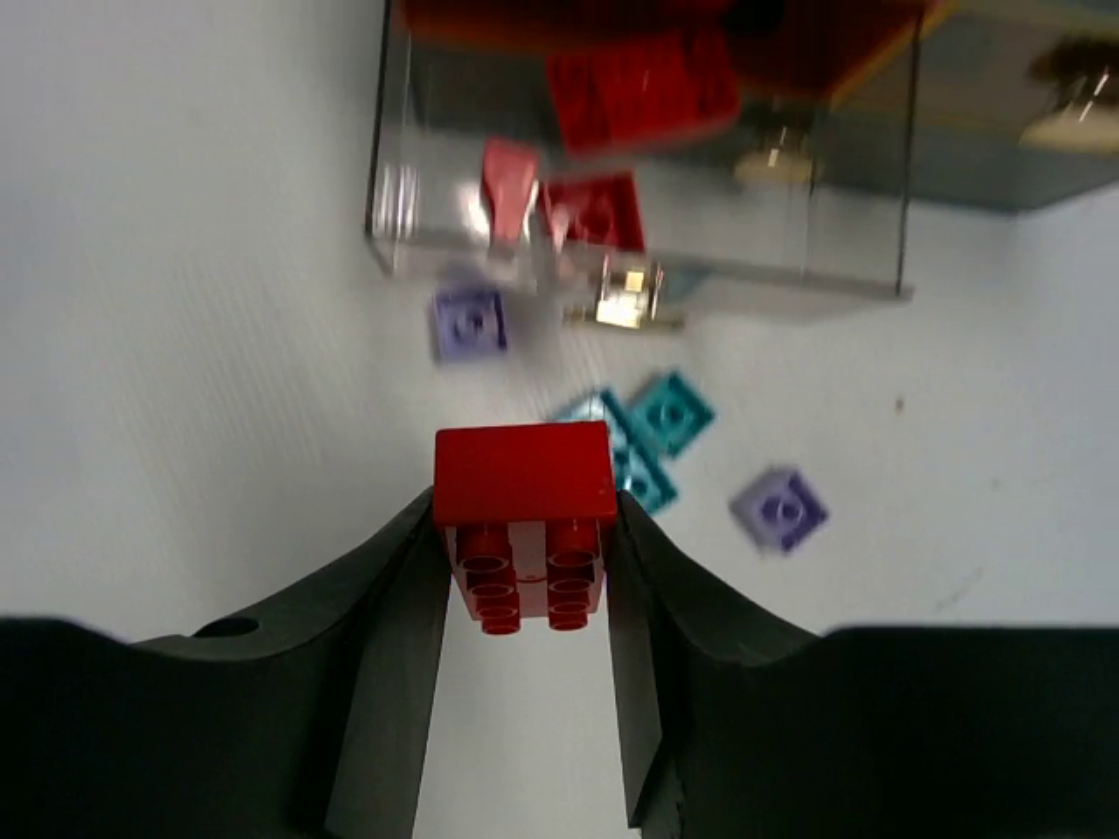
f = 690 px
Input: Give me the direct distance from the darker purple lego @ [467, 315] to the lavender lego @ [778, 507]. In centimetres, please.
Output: 17.6
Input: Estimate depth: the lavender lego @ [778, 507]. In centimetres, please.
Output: 33.5
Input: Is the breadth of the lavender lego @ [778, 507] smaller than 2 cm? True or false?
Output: false
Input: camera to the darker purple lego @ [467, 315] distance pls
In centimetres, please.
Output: 31.3
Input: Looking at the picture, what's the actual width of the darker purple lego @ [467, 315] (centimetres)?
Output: 3.1
